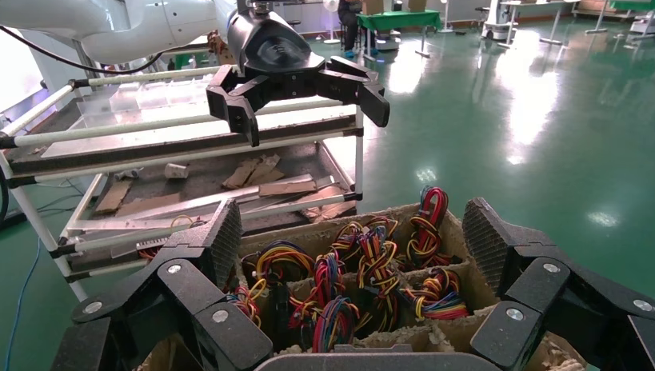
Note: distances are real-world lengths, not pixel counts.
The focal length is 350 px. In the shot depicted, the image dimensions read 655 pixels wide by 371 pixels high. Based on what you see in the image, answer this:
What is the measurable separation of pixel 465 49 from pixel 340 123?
4.46 metres

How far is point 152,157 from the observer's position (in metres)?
1.02

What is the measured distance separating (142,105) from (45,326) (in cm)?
88.3

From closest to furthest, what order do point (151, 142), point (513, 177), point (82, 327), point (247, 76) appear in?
point (82, 327)
point (247, 76)
point (151, 142)
point (513, 177)

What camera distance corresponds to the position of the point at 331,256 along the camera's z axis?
1.165 ft

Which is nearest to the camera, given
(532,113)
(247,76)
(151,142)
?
(247,76)

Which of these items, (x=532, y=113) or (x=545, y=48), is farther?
(x=545, y=48)

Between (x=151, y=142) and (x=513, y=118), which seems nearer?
(x=151, y=142)

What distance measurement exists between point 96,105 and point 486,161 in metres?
2.16

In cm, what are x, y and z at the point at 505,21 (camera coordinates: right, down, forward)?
(265.9, -244.1, 519.7)

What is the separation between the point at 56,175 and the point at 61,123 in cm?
29.3

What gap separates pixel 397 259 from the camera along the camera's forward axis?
0.47 metres

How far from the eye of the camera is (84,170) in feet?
3.25

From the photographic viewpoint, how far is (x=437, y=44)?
16.726ft

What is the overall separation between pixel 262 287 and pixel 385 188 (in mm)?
1732

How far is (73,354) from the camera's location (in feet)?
0.24

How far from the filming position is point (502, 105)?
307.2 cm

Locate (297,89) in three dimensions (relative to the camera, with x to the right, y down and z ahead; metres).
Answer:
(-0.029, -0.093, 0.343)

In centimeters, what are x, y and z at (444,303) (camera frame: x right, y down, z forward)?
(12.0, 12.2, 35.7)

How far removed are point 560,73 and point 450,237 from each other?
14.062ft

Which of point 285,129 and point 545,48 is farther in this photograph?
point 545,48

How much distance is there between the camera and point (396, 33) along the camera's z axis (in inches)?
195.62

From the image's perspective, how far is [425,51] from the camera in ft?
15.64
